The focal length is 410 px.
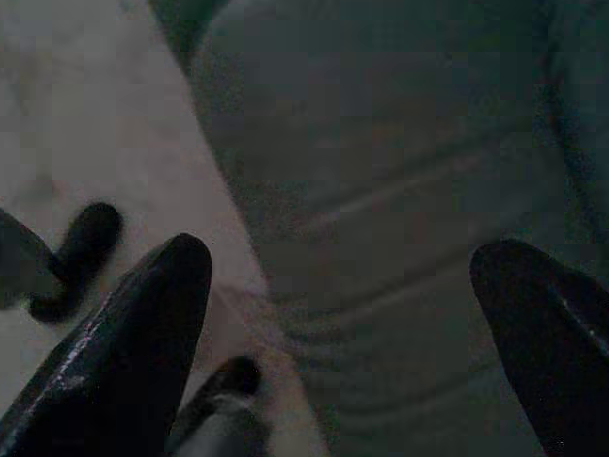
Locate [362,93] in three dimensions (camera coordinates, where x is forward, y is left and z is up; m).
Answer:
(0.193, -0.028, 0.064)

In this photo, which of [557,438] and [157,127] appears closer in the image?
[557,438]

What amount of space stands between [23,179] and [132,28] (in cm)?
29.6

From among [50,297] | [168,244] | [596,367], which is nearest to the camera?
[596,367]

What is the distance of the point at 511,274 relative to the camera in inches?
3.35

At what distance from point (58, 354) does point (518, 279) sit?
8.4 centimetres

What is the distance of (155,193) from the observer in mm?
651

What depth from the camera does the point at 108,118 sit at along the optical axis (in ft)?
2.128

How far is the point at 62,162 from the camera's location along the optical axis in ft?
2.107

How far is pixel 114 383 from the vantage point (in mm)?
61

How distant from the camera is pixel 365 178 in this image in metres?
0.195

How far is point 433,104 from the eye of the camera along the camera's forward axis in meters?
0.199

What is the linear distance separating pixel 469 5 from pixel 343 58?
0.251 feet

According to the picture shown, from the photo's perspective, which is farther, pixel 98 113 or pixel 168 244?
pixel 98 113

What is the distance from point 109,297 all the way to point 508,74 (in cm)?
22.1

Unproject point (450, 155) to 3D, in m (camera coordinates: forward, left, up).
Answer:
(0.200, -0.072, 0.036)

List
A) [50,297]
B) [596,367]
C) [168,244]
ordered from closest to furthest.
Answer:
[596,367] → [168,244] → [50,297]

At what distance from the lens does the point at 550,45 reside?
22.5cm

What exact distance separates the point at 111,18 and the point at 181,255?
2.374ft

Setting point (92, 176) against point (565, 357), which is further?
point (92, 176)

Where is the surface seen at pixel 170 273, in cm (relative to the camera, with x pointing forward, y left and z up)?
(7.9, 2.6, -0.9)

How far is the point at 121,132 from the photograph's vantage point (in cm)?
65.0

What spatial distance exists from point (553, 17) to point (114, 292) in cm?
26.6
